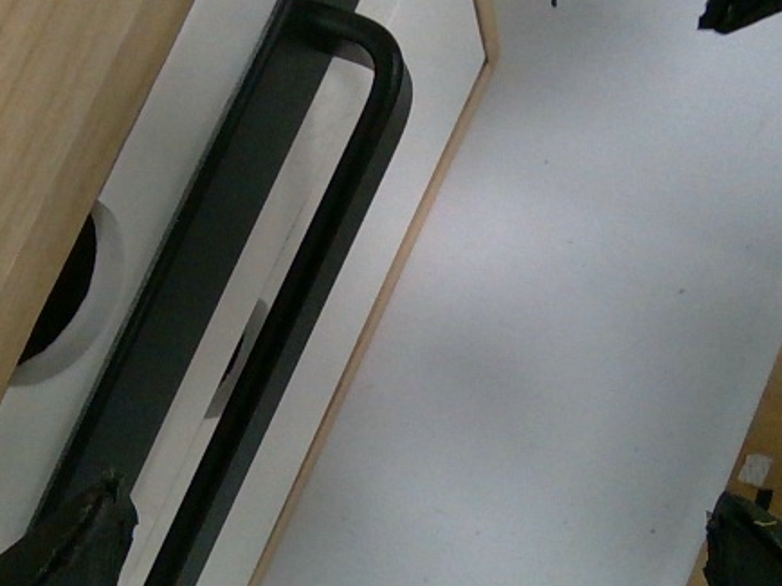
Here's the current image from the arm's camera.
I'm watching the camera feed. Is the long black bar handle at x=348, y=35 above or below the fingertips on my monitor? above
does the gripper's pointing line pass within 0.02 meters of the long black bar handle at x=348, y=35 no
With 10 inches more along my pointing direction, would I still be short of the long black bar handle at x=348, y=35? no
